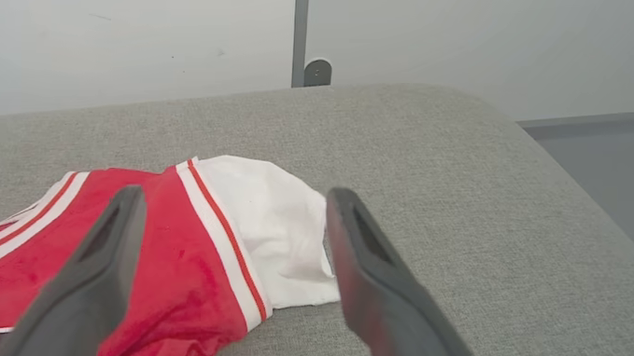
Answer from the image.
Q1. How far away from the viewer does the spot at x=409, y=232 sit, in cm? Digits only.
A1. 31.5

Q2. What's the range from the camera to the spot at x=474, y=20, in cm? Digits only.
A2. 74.0

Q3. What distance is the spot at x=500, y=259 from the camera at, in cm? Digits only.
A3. 31.1

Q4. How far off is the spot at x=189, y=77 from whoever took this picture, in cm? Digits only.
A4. 60.2

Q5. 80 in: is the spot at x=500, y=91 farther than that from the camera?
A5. No.

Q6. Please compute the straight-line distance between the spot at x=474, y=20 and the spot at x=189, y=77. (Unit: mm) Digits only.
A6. 444

